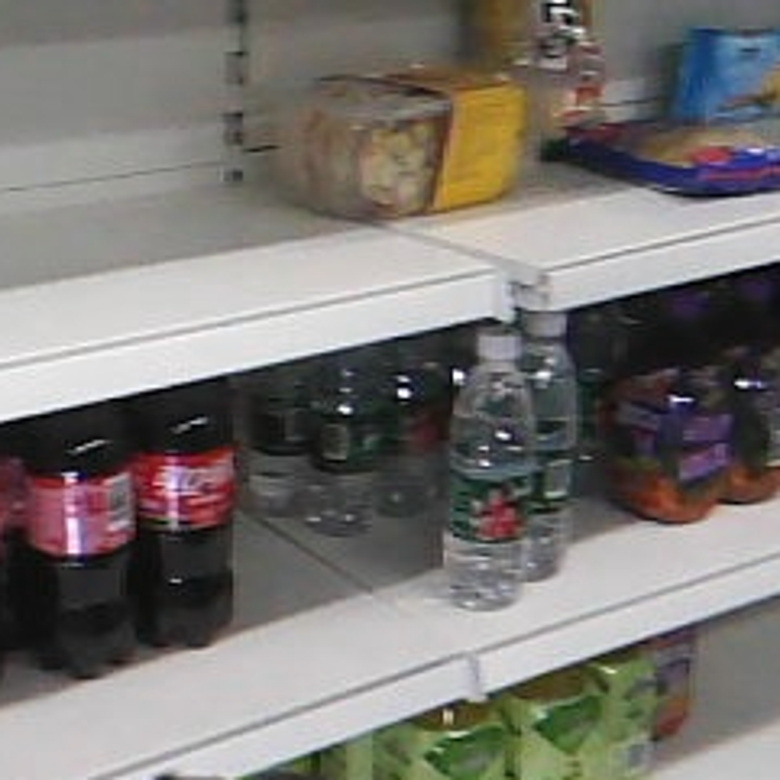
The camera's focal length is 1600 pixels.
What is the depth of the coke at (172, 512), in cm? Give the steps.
Physical size ≈ 6.9 cm
Edge pixels: (137, 512), (231, 512)
Size in the image = 231 − 137 = 94 px
Depth = focal length × physical size / size in the image = 1600 × 6.9 / 94 = 117.4 cm
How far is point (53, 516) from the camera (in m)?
1.098
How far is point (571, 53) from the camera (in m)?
1.392
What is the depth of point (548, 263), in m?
1.107
